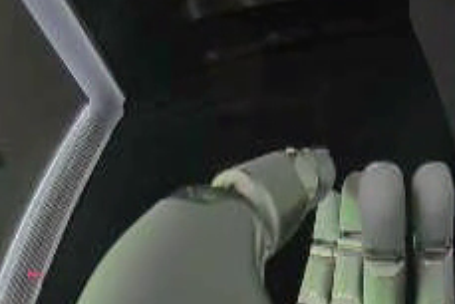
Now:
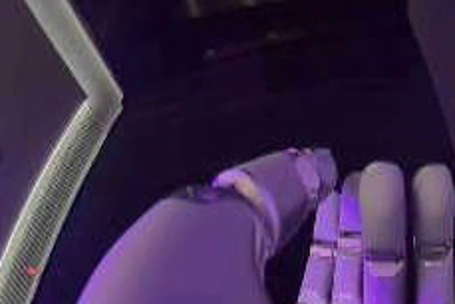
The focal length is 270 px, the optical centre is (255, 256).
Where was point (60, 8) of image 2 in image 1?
[61, 13]
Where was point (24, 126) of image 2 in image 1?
[26, 129]
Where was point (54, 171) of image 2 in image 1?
[56, 175]
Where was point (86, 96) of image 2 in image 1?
[87, 99]
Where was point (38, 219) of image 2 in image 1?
[40, 222]
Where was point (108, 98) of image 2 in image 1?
[109, 101]
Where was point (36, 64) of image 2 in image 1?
[38, 68]
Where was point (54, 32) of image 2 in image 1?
[55, 36]
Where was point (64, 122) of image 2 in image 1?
[66, 125]
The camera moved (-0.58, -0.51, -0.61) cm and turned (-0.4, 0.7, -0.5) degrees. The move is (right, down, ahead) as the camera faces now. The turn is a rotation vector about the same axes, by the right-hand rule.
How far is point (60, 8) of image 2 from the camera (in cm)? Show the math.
In image 1: (61, 13)
Lens distortion: too large to triangulate
Depth ≈ 119.7 cm
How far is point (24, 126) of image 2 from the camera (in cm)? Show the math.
In image 1: (26, 129)
Lens distortion: too large to triangulate
Depth ≈ 107.8 cm
